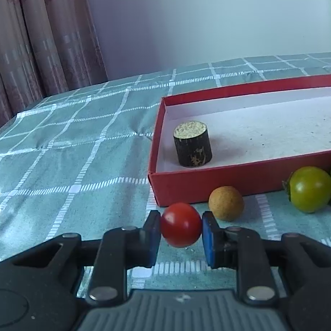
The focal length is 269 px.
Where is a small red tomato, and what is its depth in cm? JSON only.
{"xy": [180, 224], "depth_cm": 14.0}
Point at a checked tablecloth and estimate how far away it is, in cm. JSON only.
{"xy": [47, 154], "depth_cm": 35.2}
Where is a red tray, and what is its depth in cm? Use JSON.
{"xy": [226, 175], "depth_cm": 20.0}
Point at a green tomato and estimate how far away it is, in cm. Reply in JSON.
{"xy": [311, 189], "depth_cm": 17.5}
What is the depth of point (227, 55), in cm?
117.5
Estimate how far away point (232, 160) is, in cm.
26.3
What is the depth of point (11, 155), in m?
0.373
